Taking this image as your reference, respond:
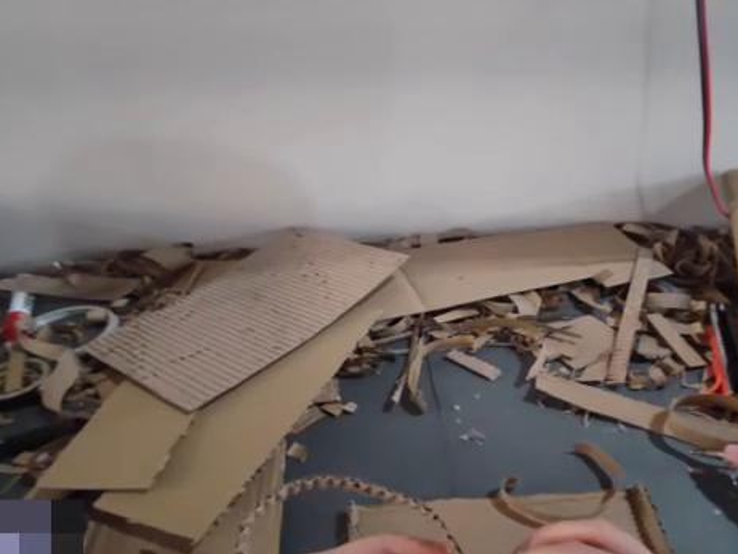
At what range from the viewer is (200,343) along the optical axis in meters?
0.432

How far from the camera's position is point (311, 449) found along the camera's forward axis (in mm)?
353

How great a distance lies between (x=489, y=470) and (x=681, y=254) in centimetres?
37.7

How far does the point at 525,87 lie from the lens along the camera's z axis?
0.437 metres

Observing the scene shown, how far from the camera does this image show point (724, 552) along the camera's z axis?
0.243 metres

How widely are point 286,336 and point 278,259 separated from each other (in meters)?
0.144

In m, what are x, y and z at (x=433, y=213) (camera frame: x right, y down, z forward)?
(0.072, -0.090, 0.563)

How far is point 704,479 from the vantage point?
0.939 feet

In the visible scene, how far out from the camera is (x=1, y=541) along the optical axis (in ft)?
0.877

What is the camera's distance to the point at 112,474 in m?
0.320

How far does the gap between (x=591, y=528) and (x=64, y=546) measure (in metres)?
0.267

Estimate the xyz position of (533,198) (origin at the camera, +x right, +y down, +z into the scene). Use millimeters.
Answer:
(176, -110, 542)

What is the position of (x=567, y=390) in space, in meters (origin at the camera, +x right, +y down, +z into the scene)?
(0.153, 0.116, 0.364)

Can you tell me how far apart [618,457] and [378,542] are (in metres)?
0.188

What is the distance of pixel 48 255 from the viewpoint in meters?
0.613

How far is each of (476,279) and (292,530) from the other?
31.7cm

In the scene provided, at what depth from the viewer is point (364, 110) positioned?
46.0 cm
